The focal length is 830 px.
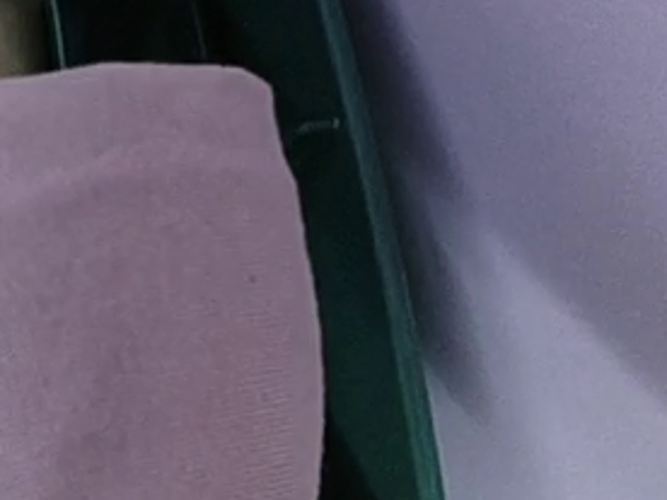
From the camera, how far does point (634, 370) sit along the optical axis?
0.17 metres

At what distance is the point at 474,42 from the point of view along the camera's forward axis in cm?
18.7

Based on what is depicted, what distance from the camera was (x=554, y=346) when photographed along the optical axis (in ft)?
0.62

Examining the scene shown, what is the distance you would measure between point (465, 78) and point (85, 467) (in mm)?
148

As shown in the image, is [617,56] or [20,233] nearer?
[20,233]

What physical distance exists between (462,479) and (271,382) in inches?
6.98

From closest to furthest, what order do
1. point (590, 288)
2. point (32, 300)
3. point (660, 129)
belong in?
point (32, 300)
point (660, 129)
point (590, 288)

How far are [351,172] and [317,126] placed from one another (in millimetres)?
15

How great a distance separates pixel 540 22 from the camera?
166 millimetres

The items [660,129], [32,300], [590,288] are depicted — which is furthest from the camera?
[590,288]

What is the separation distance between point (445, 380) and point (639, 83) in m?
0.11

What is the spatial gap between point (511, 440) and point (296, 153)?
9.4 centimetres

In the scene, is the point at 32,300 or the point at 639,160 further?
the point at 639,160

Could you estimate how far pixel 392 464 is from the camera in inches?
7.19

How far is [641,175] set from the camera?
0.500 feet

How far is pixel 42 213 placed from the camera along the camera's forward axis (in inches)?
2.96

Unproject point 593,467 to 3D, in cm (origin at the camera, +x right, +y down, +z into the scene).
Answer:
(6.2, 5.1, 18.6)

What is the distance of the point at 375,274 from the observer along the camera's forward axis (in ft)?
0.60

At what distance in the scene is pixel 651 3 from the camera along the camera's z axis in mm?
137

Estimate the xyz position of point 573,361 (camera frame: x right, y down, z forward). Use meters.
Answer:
(0.055, 0.026, 0.185)

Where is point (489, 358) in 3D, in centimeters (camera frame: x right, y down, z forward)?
(4.1, 2.8, 21.4)

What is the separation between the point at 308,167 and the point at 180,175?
0.12 meters
